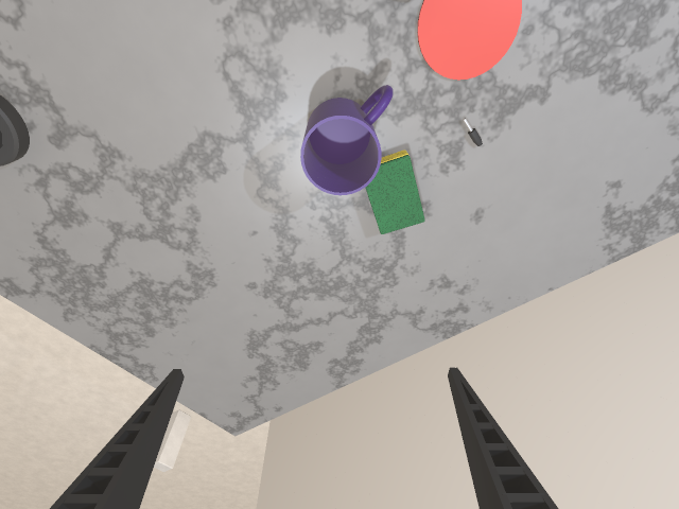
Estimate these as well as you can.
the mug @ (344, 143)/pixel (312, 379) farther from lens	pixel (312, 379)
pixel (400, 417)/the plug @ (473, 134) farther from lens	pixel (400, 417)
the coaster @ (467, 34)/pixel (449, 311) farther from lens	pixel (449, 311)
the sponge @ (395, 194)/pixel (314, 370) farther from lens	pixel (314, 370)
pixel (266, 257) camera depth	51 cm
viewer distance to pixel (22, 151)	41 cm
